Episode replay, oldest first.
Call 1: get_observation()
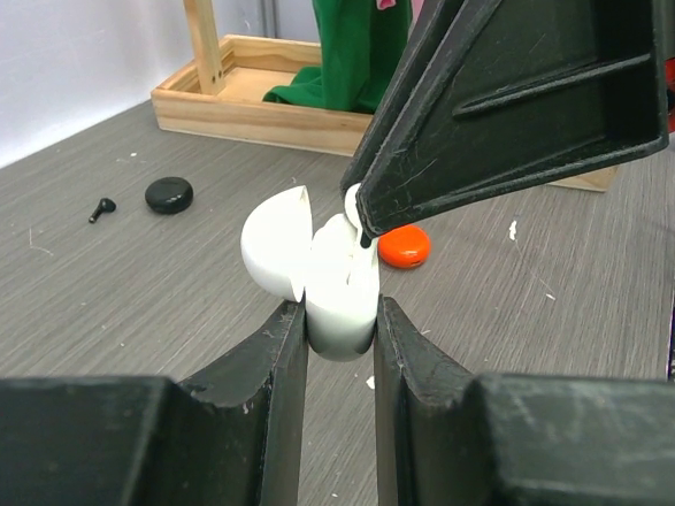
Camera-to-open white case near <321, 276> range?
Approximately 12.3 cm.
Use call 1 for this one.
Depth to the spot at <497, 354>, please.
It's 34.9 cm away.
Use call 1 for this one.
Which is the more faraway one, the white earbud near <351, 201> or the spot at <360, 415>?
The spot at <360, 415> is farther.
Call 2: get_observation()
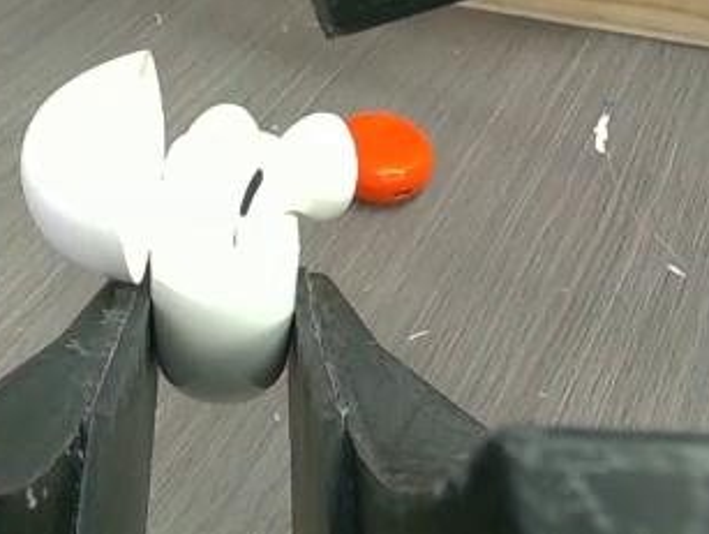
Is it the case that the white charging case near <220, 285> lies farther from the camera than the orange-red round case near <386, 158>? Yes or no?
No.
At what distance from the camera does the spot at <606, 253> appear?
It's 41.6 cm away.
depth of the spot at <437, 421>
Roughly 8.7 cm.
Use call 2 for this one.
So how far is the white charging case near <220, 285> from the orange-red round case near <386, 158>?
30.1 cm or so.
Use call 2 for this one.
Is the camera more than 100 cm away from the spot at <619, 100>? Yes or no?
No.
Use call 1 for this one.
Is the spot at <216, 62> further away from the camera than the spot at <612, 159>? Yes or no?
Yes.
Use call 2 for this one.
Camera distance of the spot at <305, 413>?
10.6 cm, roughly.
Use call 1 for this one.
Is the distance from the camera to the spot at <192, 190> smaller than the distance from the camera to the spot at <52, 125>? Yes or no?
Yes.
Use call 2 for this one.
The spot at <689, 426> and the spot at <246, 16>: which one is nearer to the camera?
The spot at <689, 426> is in front.
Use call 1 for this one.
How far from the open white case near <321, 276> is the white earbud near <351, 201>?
That's roughly 2.4 cm.
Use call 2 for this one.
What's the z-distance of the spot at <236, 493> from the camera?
Approximately 31.6 cm.
